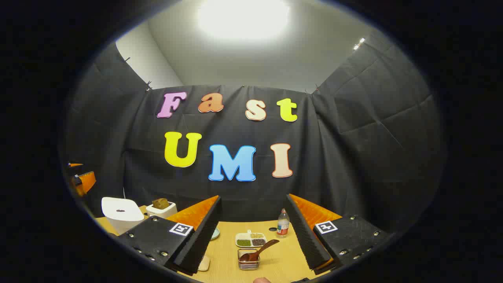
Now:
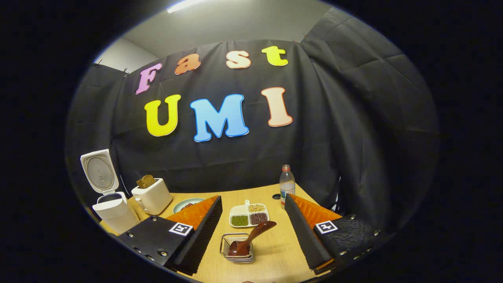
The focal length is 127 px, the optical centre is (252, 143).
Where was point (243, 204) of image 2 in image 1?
[245, 232]
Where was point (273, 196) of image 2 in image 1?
[270, 229]
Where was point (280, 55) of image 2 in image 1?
[292, 109]
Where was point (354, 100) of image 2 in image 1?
[345, 158]
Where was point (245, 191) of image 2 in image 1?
[246, 223]
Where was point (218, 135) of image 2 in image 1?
[230, 178]
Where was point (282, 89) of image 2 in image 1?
[288, 146]
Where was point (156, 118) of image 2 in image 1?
[175, 149]
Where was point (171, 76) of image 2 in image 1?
[195, 111]
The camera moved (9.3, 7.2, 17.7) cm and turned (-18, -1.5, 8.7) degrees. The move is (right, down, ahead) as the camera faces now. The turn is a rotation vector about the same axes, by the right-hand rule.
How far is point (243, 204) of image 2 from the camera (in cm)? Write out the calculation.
Same point in image 1: (245, 232)
Lens distortion: too large to triangulate
Estimated depth ≈ 54.0 cm
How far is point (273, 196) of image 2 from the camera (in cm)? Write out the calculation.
Same point in image 1: (270, 229)
Lens distortion: too large to triangulate
Estimated depth ≈ 56.9 cm
